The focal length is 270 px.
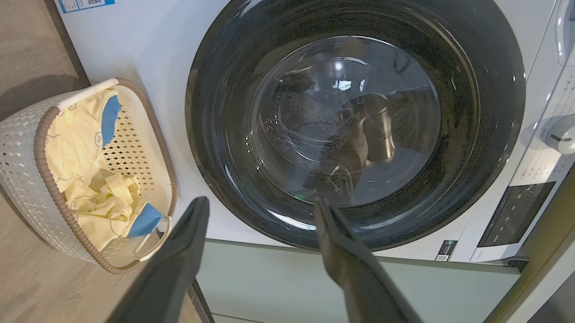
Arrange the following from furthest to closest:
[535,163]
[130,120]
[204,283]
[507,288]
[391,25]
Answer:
[204,283] → [507,288] → [130,120] → [535,163] → [391,25]

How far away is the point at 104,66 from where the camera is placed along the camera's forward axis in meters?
0.457

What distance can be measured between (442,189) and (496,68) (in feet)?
0.625

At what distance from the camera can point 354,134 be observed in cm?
47.1

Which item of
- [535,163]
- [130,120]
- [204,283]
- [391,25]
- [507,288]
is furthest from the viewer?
[204,283]

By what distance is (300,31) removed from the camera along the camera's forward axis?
37.2 cm

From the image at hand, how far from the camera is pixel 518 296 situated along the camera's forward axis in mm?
566

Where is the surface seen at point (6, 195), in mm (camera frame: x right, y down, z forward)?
(-425, 52, 363)

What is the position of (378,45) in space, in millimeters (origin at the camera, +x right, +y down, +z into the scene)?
(124, -158, 383)

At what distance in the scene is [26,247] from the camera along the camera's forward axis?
15.54 inches

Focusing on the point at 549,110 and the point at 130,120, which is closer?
the point at 549,110

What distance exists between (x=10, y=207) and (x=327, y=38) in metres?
0.538

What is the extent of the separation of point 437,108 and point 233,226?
1.544 ft

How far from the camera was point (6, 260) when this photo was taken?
1.195 ft

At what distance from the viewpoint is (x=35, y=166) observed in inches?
11.63

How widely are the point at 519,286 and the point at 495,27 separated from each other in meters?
0.528

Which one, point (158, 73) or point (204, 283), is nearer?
point (158, 73)

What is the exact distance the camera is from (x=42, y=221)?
1.164 ft

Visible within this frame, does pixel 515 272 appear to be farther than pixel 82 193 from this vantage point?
Yes

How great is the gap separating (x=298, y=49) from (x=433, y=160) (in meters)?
0.279

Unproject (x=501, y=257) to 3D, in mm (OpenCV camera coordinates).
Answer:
(415, 187, 547)

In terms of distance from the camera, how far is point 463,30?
0.331m

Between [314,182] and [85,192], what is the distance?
427 mm
